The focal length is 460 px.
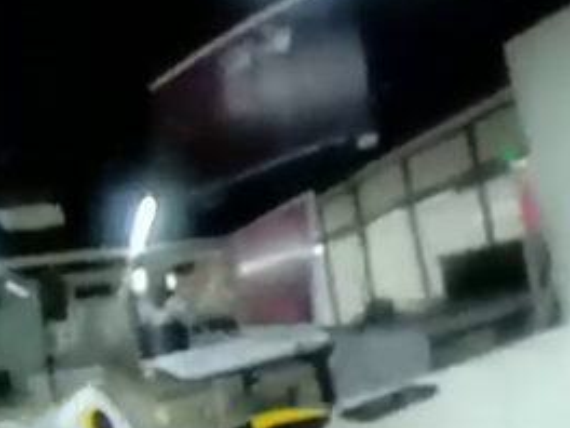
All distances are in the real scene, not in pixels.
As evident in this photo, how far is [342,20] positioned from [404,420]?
0.66m

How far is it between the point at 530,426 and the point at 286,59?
2.376ft

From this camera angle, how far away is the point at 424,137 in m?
4.55

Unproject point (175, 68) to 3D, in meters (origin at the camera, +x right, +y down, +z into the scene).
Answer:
(-0.275, -0.339, 1.039)

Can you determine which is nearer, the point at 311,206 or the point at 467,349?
the point at 311,206

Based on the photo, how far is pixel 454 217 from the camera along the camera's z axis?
421.2 centimetres

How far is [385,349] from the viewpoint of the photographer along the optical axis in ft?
8.03

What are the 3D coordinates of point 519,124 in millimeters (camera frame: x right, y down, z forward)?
(1988, -821, 3571)

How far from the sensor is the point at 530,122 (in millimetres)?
2780

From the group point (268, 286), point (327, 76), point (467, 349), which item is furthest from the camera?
point (467, 349)

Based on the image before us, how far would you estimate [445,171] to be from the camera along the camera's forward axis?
14.125 feet

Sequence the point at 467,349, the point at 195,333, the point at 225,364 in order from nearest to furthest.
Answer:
the point at 225,364, the point at 467,349, the point at 195,333

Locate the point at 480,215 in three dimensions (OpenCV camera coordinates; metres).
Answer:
(1.780, -0.001, 3.940)

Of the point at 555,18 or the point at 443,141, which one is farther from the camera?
the point at 443,141

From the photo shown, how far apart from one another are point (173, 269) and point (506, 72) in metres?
3.81

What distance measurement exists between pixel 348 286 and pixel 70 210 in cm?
339.5

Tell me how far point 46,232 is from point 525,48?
4.87m

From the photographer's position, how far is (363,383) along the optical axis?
2.58 m

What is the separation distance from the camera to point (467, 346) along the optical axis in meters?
2.37

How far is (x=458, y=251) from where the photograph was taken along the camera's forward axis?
162.39 inches

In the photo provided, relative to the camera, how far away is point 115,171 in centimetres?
433.4

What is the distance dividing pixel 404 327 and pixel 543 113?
1724mm

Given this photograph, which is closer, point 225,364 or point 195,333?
point 225,364
